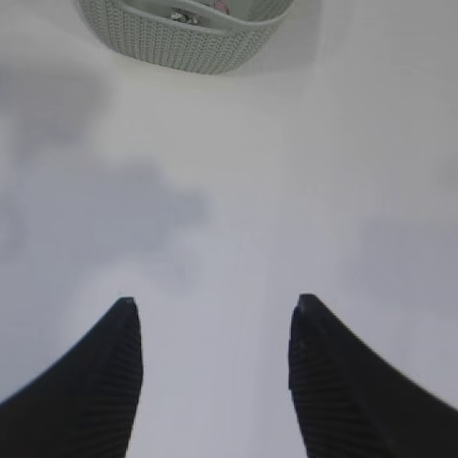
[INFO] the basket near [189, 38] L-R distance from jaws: 0.4 inches to the left
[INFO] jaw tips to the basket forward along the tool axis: 9.0 inches
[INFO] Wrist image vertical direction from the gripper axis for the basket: Up
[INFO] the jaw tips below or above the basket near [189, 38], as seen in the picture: Below
